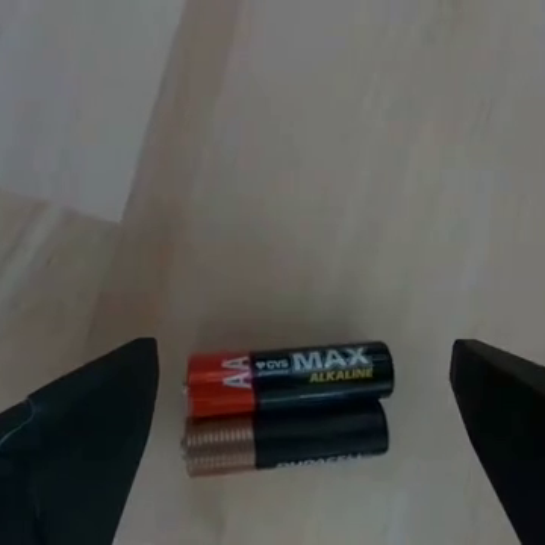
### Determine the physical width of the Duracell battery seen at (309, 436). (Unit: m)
0.012

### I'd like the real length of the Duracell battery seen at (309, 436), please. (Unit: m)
0.048

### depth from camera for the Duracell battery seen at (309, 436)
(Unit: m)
0.113

